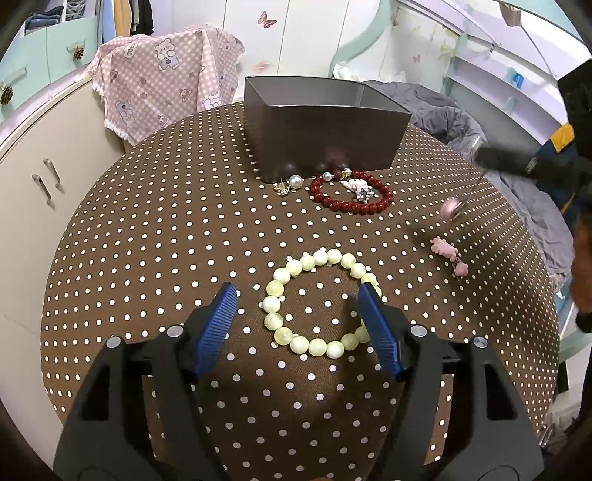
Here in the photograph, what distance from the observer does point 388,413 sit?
3.27 inches

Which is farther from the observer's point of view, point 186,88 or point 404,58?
point 404,58

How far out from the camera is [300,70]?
1.328 meters

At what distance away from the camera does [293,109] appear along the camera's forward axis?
138mm

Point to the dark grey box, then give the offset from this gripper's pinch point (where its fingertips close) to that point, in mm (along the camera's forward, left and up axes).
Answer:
[325, 136], offset (35, -22, 106)

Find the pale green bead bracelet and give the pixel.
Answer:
(318,300)

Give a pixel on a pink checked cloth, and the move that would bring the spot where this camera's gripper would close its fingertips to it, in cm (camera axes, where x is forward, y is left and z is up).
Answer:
[162, 85], offset (49.1, 50.2, 57.3)

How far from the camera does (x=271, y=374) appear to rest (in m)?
0.095

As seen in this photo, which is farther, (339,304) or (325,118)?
(325,118)

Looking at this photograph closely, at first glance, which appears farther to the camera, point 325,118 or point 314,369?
point 325,118

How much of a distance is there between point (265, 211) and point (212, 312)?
0.309 feet

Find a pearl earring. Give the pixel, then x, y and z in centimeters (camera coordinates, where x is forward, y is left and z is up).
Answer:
(290, 184), at (17.9, 0.5, 3.5)

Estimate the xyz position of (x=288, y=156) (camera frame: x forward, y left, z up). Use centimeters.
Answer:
(16.9, 0.7, 5.5)

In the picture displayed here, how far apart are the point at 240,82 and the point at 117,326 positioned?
161.9cm

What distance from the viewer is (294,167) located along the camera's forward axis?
0.179m

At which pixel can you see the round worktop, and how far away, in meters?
[148,236], 0.135 meters

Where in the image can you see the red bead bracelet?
(351, 196)

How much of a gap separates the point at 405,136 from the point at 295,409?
35.3 centimetres

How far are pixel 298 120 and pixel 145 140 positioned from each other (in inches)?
7.70

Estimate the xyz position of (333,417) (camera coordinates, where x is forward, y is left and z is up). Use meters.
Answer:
(0.082, -0.018, -0.092)

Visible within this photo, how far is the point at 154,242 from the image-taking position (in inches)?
5.25

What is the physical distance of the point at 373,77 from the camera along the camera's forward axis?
1412mm

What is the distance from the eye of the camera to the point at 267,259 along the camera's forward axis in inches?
5.45
